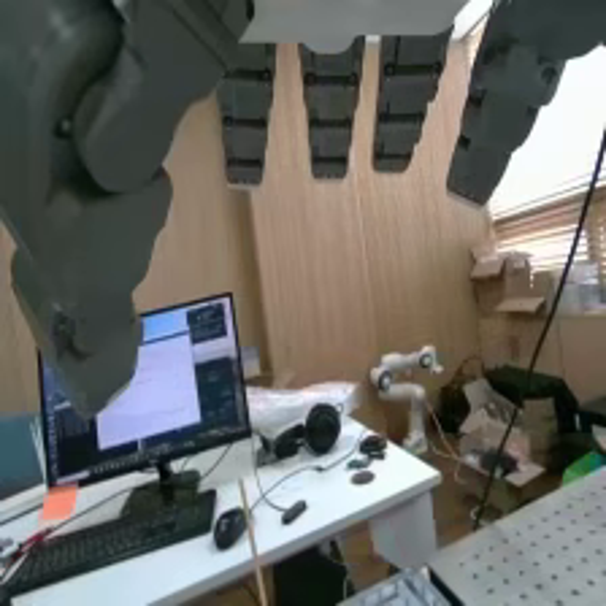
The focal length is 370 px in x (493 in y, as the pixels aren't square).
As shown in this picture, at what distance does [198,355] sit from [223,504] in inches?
12.39

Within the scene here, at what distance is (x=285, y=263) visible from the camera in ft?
8.71

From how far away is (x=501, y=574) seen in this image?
1.511ft

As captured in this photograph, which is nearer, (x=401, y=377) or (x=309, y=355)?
(x=309, y=355)

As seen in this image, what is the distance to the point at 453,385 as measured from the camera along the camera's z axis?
3.09m

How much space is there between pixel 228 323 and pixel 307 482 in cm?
40.1

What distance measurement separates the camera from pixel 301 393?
3.993 feet

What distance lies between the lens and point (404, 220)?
9.976ft

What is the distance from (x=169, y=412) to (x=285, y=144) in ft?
6.59

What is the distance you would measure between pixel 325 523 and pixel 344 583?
319 millimetres

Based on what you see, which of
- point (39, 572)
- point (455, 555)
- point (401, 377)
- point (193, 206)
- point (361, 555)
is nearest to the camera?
point (455, 555)

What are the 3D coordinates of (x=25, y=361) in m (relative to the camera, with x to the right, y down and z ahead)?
(-1.754, 0.279, 2.292)

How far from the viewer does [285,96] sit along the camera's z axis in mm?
2732

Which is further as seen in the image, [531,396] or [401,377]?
[401,377]

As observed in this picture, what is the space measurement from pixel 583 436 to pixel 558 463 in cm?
20.9

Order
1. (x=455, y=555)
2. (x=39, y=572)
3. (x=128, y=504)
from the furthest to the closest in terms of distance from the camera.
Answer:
(x=128, y=504)
(x=39, y=572)
(x=455, y=555)

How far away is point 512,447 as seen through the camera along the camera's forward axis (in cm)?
202.7

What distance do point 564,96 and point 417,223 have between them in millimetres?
1199

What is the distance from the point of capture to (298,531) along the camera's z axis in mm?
763

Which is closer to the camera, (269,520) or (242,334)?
(269,520)

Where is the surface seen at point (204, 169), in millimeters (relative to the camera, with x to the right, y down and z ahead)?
(-739, -722, 2669)

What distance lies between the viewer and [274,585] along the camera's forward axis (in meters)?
1.10

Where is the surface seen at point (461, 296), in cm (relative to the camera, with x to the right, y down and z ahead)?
(133.7, -3.7, 320.1)
